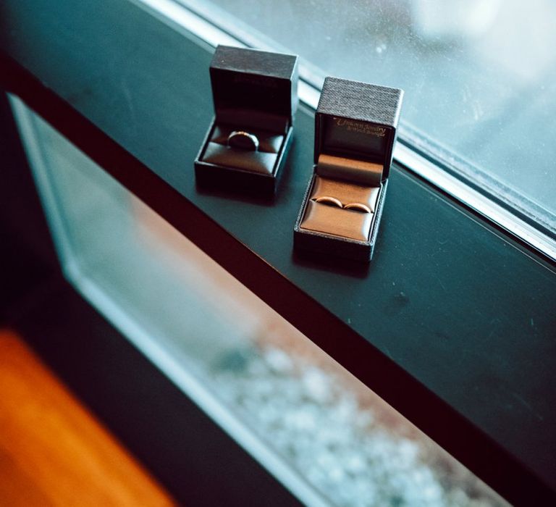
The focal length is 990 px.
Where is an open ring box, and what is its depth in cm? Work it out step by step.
Position in the image: (349, 169)
Edges: (333, 254), (365, 83)
Span in the image = sqrt((365 - 333)^2 + (254 - 83)^2) = 174 px
Actual span ≈ 10.1 cm
Distance from the camera = focal length * actual span / span in the image = 990 * 10.1 / 174 = 57.5 cm
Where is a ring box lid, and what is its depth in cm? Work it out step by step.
Position in the image: (356, 130)
Edges: (352, 180), (360, 82)
Span in the image = sqrt((360 - 352)^2 + (180 - 82)^2) = 98 px
Actual span ≈ 5.6 cm
Distance from the camera = focal length * actual span / span in the image = 990 * 5.6 / 98 = 56.6 cm
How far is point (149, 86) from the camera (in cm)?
66.8
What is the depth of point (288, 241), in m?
0.597
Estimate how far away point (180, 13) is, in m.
0.712
